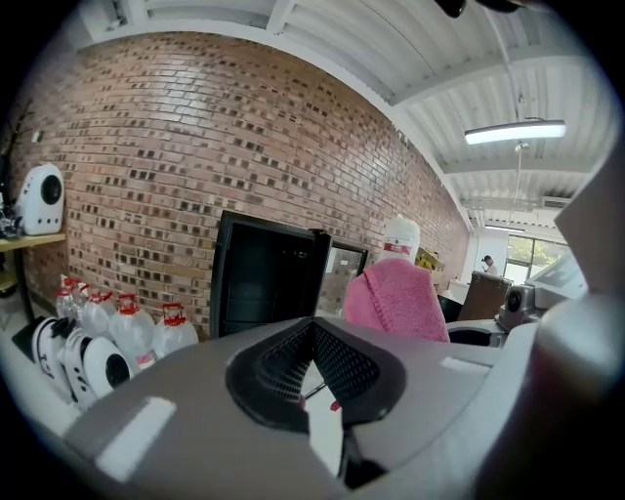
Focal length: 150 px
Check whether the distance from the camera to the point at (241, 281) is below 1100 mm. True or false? True
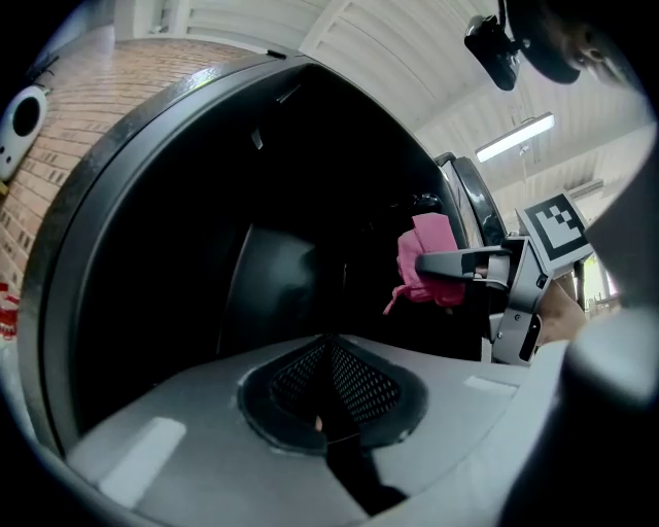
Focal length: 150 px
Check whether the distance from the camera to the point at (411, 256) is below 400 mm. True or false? True
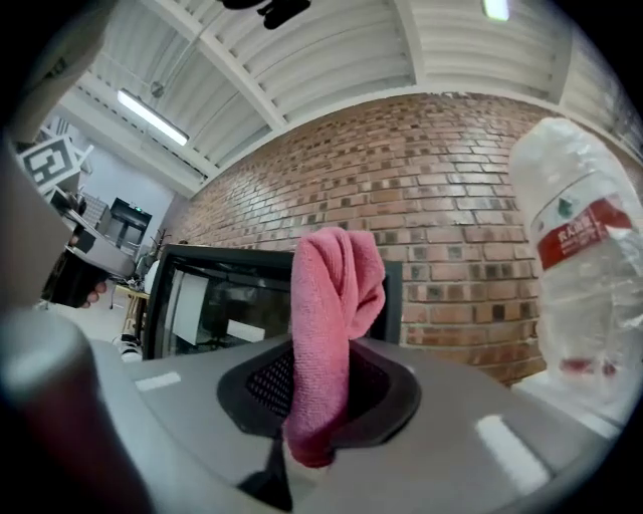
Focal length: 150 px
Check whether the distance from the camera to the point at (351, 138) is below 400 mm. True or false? False
